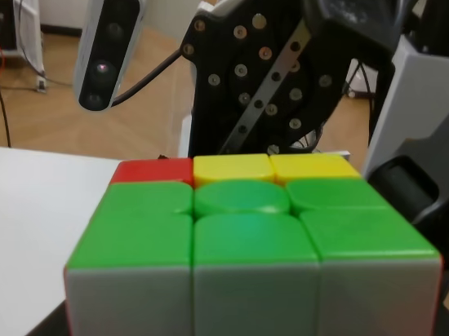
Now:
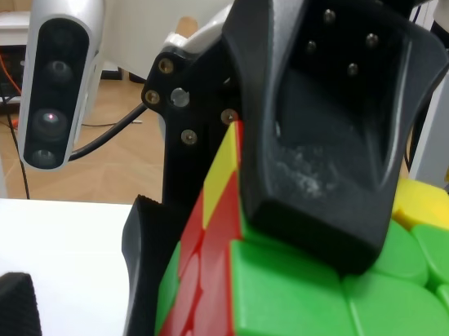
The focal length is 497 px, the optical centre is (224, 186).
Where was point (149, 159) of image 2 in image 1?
[125, 121]
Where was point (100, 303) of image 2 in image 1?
hidden
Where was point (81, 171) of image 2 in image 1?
[56, 128]
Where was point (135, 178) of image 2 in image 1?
[111, 138]
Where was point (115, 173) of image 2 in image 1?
[91, 132]
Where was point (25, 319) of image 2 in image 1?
on the gripper
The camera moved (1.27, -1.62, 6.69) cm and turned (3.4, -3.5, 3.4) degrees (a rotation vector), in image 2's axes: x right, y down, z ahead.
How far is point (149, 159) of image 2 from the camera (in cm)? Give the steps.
Same point in image 1: (125, 121)
Lens distortion: small
With the camera's turn undone = (125, 121) rotated by (-3.4, 3.5, -3.4) degrees = (154, 156)
Shift in x = 154 − 149 = 5 px, too small to triangulate
Estimated depth ≈ 221.6 cm
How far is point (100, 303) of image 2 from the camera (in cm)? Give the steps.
Same point in image 1: hidden, so can't triangulate
Estimated depth ≈ 55.0 cm
